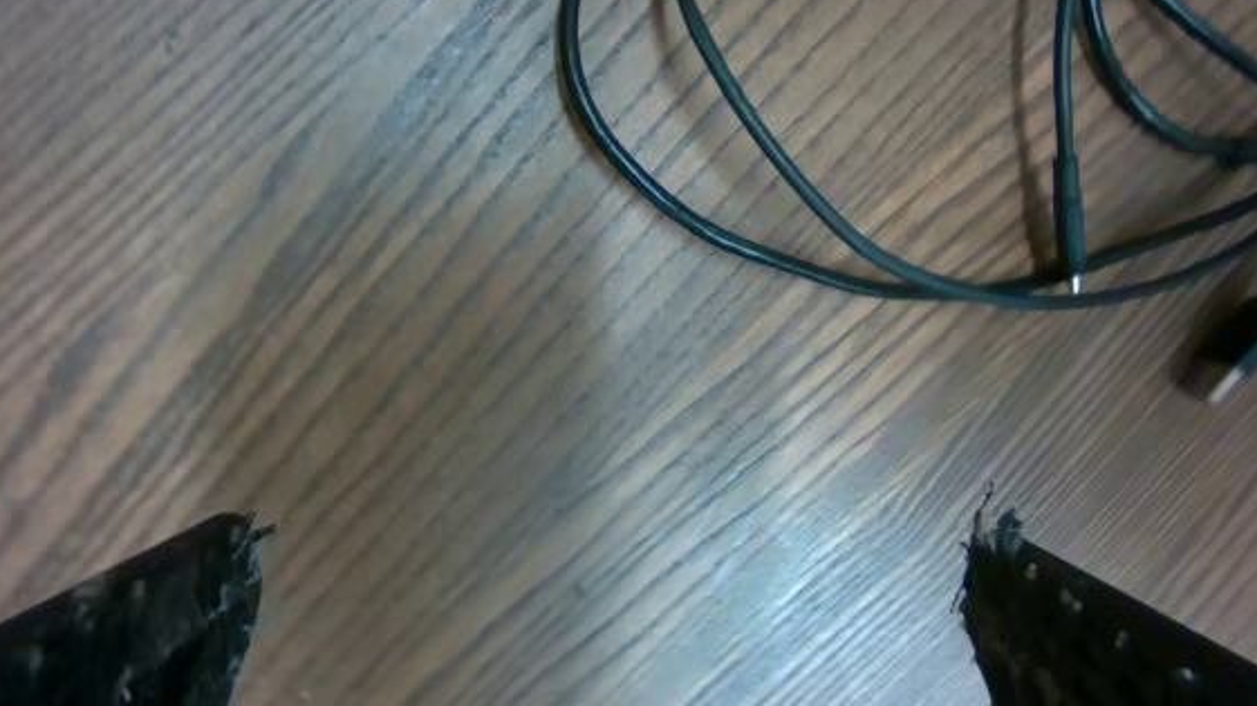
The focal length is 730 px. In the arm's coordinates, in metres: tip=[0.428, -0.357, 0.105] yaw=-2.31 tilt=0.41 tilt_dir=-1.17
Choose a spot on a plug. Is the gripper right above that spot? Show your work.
Plug: at (1235, 348)
Going straight down, the gripper lands at: (550, 391)
Error right in the picture ≈ 0.215 m
Error up in the picture ≈ 0.009 m
Picture right, in the arm's axes = (cos(yaw), sin(yaw)) = (cos(-2.31), sin(-2.31)) = (-0.674, -0.739)
Picture up, in the arm's axes = (-sin(yaw), cos(yaw)) = (0.739, -0.674)
Move = error right · picture right + error up · picture up = 0.215 · (-0.674, -0.739) + 0.009 · (0.739, -0.674) = (-0.138, -0.165) m
Goal = tip + move = (0.428, -0.357) + (-0.138, -0.165) = (0.290, -0.522) m
Distance to move = √((-0.138)² + (-0.165)²) = 0.215 m
Lined up (within 0.02 m)? 0.215 ≥ 0.02, so no
